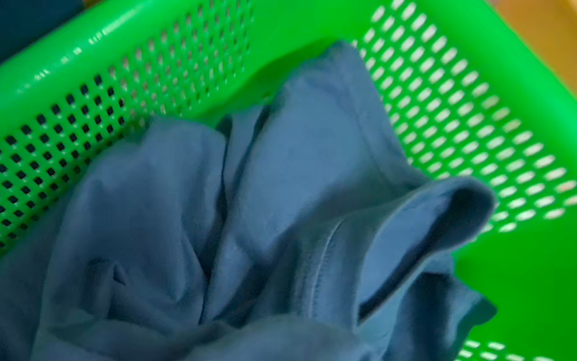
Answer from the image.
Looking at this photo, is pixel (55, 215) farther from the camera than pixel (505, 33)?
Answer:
No.
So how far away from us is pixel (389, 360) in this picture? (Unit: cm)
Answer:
23.2 cm.
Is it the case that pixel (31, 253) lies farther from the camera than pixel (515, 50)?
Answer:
No.
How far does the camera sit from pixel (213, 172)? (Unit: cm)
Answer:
19.8 cm.
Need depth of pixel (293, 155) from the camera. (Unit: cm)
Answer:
20.7 cm.
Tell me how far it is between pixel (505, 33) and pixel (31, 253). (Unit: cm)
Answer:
25.1 cm.
